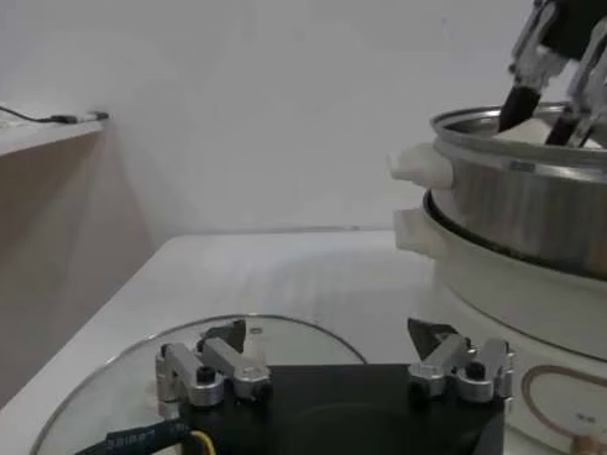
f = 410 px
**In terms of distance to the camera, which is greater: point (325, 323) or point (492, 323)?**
point (325, 323)

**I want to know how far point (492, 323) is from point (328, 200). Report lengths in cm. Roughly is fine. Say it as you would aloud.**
forty-four centimetres

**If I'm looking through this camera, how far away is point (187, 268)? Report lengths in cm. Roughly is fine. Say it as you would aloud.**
sixty-one centimetres

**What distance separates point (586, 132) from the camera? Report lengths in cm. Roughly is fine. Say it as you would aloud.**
twenty-five centimetres

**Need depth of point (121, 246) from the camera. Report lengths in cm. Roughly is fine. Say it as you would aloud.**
seventy-six centimetres

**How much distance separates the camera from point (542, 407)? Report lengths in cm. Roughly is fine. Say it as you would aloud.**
twenty-seven centimetres

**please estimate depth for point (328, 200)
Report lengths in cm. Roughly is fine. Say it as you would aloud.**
seventy-one centimetres

